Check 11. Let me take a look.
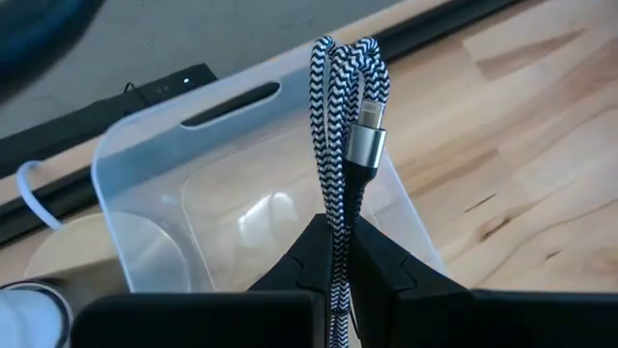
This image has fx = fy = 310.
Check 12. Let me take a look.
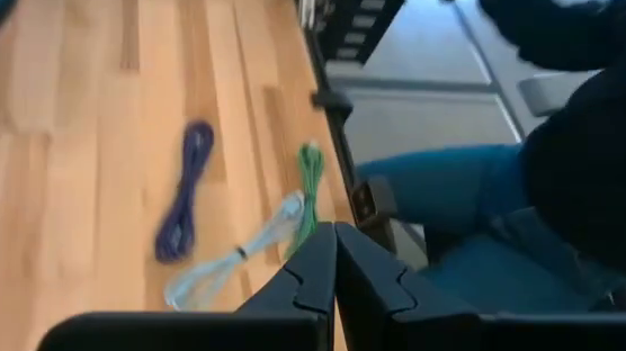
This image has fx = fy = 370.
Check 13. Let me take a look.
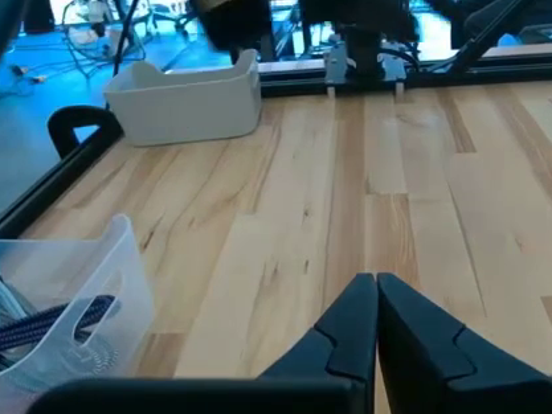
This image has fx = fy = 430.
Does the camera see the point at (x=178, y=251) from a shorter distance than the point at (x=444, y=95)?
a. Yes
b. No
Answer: a.
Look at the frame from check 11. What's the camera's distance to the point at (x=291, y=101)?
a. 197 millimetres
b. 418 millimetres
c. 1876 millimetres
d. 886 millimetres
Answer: a.
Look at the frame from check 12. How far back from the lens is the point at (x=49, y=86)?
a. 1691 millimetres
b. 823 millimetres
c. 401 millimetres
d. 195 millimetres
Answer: c.
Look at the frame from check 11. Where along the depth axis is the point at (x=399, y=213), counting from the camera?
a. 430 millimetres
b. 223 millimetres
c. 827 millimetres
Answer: b.
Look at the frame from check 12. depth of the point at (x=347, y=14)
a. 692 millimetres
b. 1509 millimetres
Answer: a.
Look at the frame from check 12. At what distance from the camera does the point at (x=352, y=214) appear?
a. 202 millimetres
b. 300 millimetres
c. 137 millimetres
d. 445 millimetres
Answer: d.
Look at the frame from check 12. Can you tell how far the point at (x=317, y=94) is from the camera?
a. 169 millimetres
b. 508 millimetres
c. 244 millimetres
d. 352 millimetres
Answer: b.
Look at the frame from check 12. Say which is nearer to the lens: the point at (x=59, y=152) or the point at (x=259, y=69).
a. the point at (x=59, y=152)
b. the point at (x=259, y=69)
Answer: a.
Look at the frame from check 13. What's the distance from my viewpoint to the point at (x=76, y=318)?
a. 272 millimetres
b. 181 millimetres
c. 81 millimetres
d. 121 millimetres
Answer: a.
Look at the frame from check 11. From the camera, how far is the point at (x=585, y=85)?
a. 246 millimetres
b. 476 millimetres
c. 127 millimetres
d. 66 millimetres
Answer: a.
